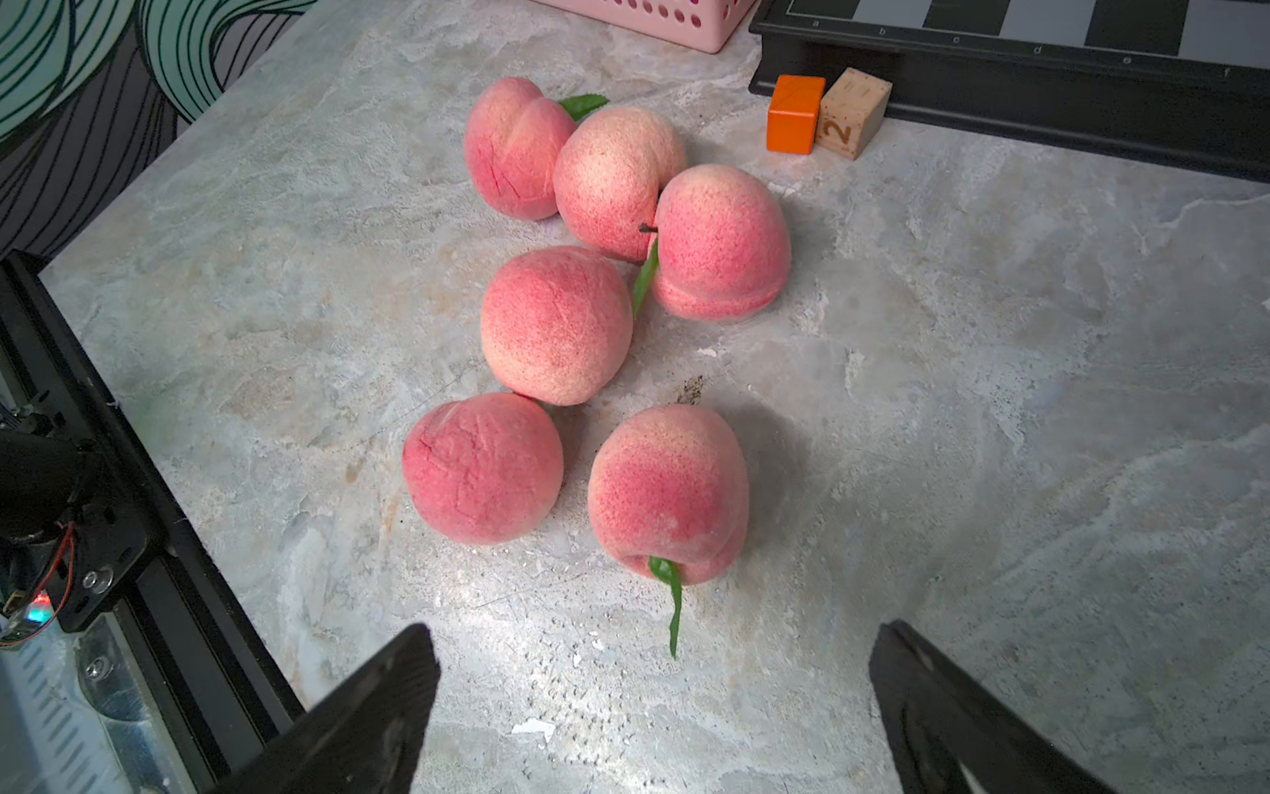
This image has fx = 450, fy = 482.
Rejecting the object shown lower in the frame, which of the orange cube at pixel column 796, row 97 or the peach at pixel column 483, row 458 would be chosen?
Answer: the orange cube
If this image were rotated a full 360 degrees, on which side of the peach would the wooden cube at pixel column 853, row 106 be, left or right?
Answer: right
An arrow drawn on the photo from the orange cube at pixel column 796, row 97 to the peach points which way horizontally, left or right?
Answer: left
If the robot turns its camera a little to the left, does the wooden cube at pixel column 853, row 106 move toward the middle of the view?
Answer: no
